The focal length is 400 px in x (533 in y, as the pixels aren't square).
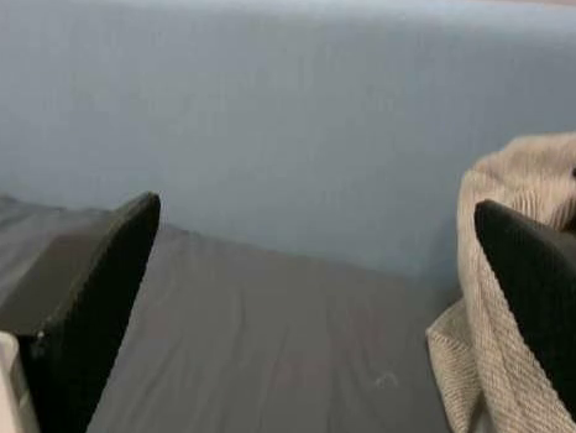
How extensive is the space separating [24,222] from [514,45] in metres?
0.867

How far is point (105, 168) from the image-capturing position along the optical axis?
2.596 feet

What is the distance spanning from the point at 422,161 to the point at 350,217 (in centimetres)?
14.5

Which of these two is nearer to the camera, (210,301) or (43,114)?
(210,301)

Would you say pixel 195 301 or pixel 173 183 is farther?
pixel 173 183

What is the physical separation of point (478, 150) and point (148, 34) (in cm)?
60.7

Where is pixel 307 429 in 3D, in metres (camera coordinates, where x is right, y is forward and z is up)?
(0.021, 0.443, -0.175)

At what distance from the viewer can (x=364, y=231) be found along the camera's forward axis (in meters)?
0.744

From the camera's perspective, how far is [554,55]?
65.0cm

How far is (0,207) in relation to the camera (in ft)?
2.443

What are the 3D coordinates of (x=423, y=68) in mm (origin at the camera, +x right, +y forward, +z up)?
(229, 681, 187)

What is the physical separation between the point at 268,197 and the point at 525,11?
495 millimetres

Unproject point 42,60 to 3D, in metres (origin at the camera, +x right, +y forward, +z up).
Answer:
(-0.476, 0.770, 0.228)

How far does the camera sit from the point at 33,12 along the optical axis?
0.757 meters

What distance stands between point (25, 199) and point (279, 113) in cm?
55.1

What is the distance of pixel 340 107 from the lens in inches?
27.99

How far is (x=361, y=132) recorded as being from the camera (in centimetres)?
71.3

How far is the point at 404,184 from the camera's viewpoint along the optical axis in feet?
2.359

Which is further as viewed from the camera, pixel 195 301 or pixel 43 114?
pixel 43 114

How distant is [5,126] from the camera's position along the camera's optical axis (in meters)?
0.805

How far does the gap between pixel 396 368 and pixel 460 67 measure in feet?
1.295
